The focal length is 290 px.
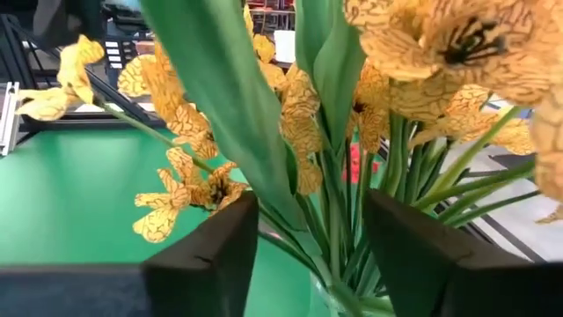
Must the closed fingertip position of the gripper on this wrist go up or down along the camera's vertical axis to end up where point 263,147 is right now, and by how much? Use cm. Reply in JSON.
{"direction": "up", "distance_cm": 2.1}

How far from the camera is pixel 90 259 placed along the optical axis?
34.8cm

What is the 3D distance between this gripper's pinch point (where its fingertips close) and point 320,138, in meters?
0.03

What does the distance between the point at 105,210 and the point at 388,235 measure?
458 mm

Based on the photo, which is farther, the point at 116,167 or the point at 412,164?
the point at 116,167

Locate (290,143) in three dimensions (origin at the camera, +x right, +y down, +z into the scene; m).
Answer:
(0.004, -0.005, 0.112)

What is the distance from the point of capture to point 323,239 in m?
0.12

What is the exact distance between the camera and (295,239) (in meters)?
0.12

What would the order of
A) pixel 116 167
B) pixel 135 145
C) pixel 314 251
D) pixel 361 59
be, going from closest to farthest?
pixel 361 59
pixel 314 251
pixel 116 167
pixel 135 145

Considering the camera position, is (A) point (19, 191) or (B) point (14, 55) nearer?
(A) point (19, 191)

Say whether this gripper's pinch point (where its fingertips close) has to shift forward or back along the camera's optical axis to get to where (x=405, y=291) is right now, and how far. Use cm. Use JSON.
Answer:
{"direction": "back", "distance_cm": 3.2}

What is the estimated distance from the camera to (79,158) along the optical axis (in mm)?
563

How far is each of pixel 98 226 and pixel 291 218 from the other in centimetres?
38.9

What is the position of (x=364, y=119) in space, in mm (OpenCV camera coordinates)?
(35, -15, 120)

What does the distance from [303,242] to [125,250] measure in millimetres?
327

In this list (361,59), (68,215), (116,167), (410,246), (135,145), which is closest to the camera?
(410,246)

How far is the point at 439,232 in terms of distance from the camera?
2.87 inches

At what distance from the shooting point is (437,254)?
6.4 centimetres

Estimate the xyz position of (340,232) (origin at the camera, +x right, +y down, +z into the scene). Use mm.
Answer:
(26, 32, 123)

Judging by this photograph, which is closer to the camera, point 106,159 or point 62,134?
point 106,159

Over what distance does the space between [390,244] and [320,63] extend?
66mm

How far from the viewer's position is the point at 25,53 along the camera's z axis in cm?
57.7

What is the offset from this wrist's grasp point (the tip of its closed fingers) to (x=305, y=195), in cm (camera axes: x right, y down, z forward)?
(0.0, -0.3, 0.9)

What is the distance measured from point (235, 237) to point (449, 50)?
0.261ft

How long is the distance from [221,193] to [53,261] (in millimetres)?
344

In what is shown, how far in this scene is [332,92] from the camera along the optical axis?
4.17 inches

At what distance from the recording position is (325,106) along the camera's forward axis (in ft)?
0.36
